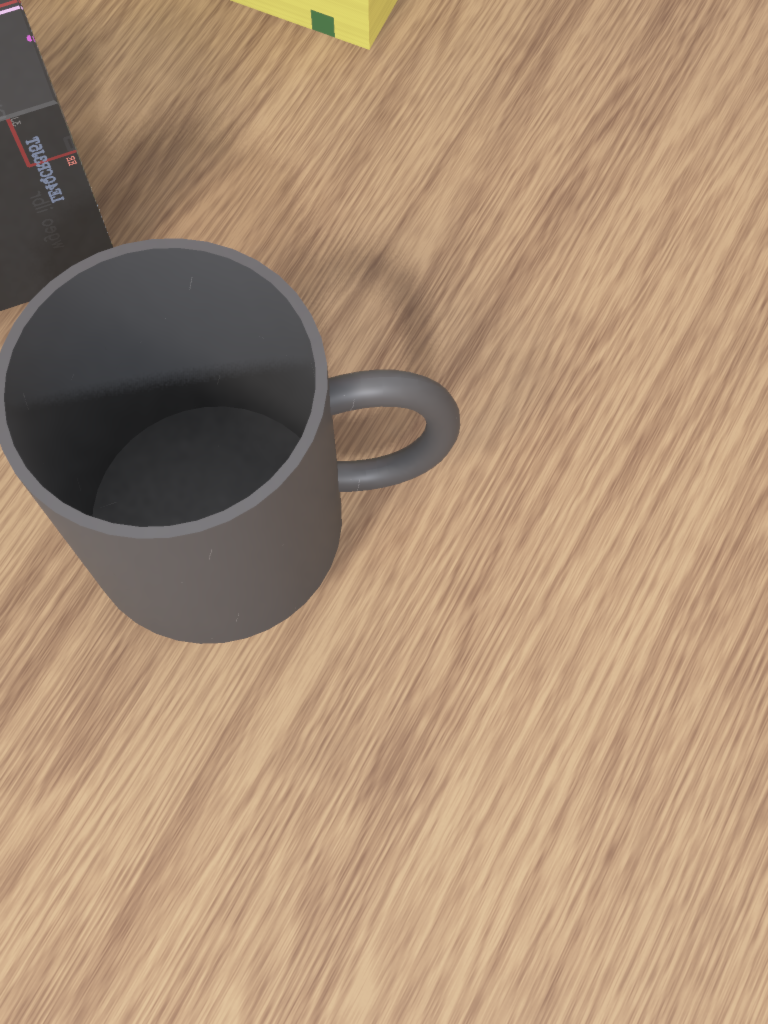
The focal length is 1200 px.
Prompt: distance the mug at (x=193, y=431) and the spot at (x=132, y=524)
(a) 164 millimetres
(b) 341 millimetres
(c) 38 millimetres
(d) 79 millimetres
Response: (c)

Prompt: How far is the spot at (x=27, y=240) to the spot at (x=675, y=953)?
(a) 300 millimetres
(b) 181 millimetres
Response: (a)

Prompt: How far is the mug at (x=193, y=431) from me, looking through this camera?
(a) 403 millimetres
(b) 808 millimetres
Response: (a)

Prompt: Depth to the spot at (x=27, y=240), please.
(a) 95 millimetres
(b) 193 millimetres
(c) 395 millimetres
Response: (c)

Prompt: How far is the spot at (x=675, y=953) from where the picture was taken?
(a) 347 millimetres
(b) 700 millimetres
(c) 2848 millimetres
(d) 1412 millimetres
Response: (a)

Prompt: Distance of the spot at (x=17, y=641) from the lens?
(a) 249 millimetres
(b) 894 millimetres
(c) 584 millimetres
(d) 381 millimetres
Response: (d)

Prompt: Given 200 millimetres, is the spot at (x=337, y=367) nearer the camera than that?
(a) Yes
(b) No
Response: (b)

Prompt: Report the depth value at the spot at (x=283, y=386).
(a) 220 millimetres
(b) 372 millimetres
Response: (b)

